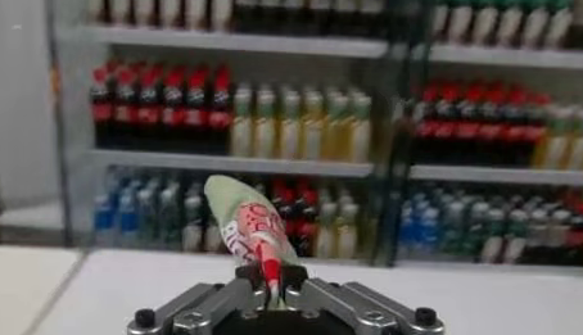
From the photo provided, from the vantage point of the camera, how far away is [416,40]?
1.142 m

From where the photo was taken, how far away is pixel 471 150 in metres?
1.396

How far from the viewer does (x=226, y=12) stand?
1.175 meters

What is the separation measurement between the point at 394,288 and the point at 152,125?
892 mm

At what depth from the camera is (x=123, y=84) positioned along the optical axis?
1.191 m

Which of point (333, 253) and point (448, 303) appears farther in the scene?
point (333, 253)

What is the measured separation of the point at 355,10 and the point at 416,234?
2.396 ft

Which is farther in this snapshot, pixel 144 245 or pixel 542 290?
pixel 144 245

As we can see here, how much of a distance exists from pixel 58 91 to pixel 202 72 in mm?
433

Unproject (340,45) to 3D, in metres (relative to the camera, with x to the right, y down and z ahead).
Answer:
(0.136, -0.346, 1.214)

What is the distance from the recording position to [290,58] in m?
1.500

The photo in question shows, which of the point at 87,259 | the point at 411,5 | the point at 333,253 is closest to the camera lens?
the point at 87,259

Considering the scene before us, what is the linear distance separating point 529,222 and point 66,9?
5.104 ft

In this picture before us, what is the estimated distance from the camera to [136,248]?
1.323 m

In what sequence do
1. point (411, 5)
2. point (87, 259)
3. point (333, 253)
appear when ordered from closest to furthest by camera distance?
point (87, 259), point (411, 5), point (333, 253)

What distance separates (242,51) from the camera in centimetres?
145.9

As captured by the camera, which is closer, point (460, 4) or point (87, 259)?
point (87, 259)

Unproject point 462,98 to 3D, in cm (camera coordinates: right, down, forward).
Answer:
(52.4, -21.4, 135.6)

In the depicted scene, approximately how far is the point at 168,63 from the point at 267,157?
0.497 meters

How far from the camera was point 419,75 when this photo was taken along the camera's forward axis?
1.171 meters

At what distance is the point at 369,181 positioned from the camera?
135.0cm

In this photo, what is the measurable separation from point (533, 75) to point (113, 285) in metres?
1.673

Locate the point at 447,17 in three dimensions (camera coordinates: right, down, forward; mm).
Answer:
(451, -438, 1275)
